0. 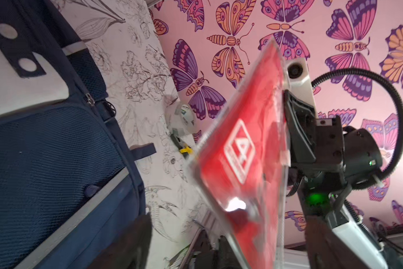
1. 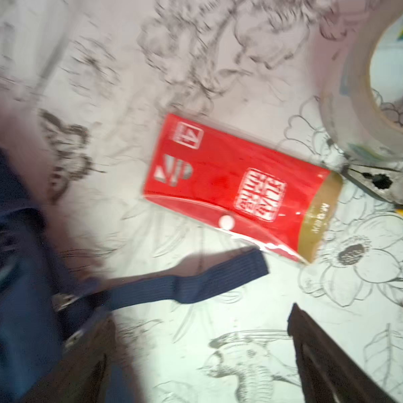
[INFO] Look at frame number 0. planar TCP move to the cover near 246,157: Right 0.010 m and up 0.031 m.
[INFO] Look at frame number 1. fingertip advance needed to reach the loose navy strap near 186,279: 0.095 m.
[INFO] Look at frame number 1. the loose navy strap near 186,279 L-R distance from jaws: Left 0.013 m.
